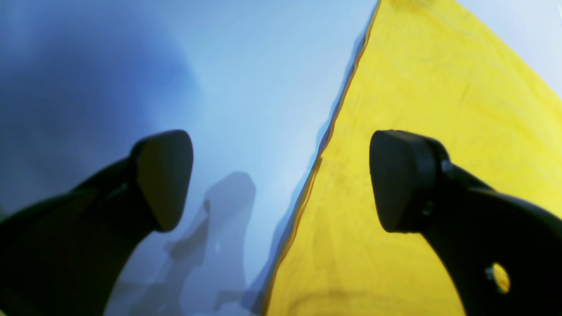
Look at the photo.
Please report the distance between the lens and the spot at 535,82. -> About 316 mm.
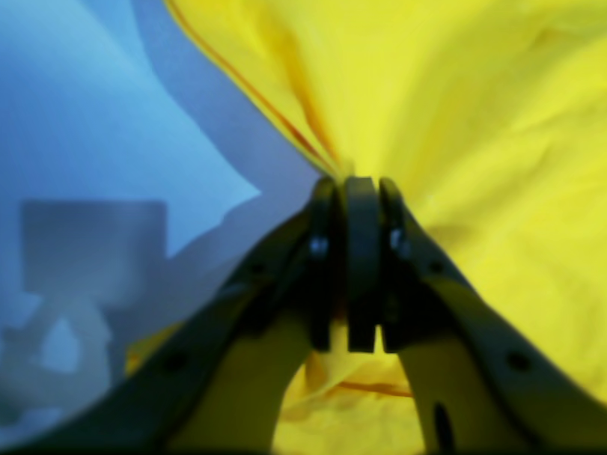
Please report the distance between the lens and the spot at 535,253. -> About 146 mm.
